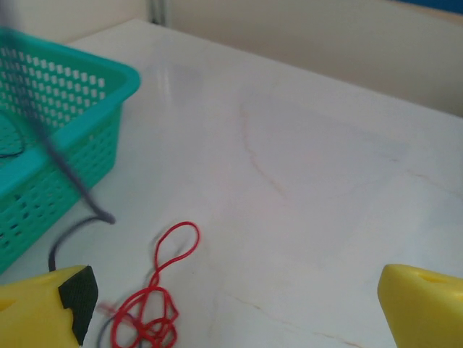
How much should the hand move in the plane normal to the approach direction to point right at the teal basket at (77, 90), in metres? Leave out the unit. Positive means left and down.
0.166, -0.022
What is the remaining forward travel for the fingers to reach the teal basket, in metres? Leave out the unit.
0.236
